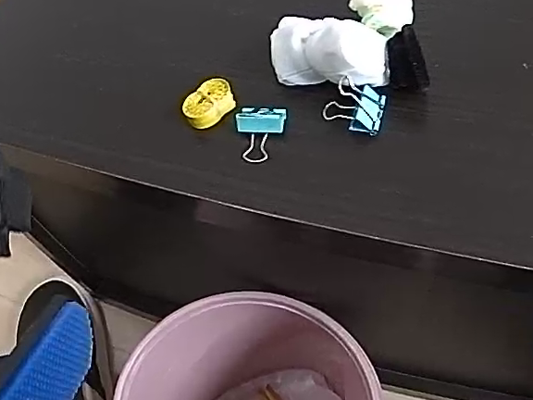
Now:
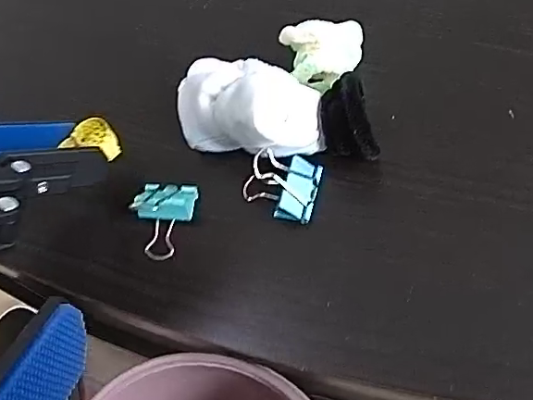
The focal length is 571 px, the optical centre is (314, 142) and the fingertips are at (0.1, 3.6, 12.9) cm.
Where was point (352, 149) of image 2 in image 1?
[410, 81]
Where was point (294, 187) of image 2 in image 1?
[367, 107]
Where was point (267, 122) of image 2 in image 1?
[351, 54]
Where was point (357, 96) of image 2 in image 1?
[415, 40]
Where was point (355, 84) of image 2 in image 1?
[413, 33]
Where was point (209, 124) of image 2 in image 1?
[299, 60]
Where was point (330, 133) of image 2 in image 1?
[394, 69]
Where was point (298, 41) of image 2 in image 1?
[365, 4]
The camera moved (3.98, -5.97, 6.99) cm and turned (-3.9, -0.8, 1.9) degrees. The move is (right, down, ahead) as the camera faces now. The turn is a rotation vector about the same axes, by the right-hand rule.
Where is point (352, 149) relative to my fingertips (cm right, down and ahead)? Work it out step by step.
In image 1: (410, 81)
Lens distortion: small
Without the rotation = (410, 81) rotated by (3.9, 0.8, -1.9) degrees = (416, 38)
Parallax in y = 38 - 149 = -111 px
Pixels from centre = 38 - 142 = -104 px
Depth = (focal length * move down - pixels from centre * move ahead) / parallax = (571 * (-5.97) - (-104) * 6.99) / (-111) = (-3408.87 - (-726.96)) / (-111) = -2681.91 / (-111) = 24.2 cm
Right of the camera = (x - centre x) * depth / focal length = (352 - 314) * 24.2 / 571 = 1.6 cm
Down from the camera = (y - centre y) * depth / focal length = (149 - 142) * 24.2 / 571 = 0.3 cm
From the fingertips = (right, down, depth) - fingertips = (1.6, 0.3, 24.2) - (0.1, 3.6, 12.9) = (1.5, -3.3, 11.3) cm
Between the fingers? no
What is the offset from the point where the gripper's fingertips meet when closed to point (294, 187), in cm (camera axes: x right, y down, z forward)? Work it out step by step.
In image 1: (367, 107)
Lens distortion: small
Without the rotation = (367, 107) rotated by (3.9, 0.8, -1.9) degrees = (374, 66)
Parallax in y = 66 - 187 = -121 px
Pixels from centre = 66 - 142 = -76 px
Depth = (focal length * move down - pixels from centre * move ahead) / parallax = (571 * (-5.97) - (-76) * 6.99) / (-121) = (-3408.87 - (-531.24)) / (-121) = -2877.63 / (-121) = 23.8 cm
Right of the camera = (x - centre x) * depth / focal length = (294 - 314) * 23.8 / 571 = -0.8 cm
Down from the camera = (y - centre y) * depth / focal length = (187 - 142) * 23.8 / 571 = 1.9 cm
From the fingertips = (right, down, depth) - fingertips = (-0.8, 1.9, 23.8) - (0.1, 3.6, 12.9) = (-0.9, -1.7, 10.9) cm
Between the fingers? no
